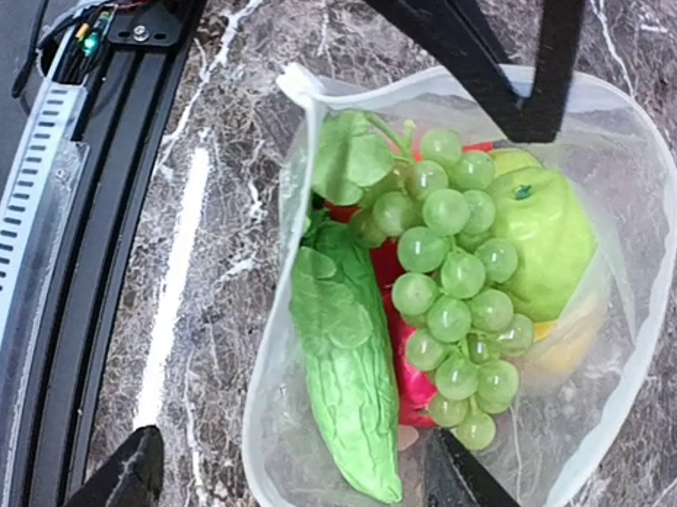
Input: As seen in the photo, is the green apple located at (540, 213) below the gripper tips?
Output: no
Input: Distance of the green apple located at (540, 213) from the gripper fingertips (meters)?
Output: 0.166 m
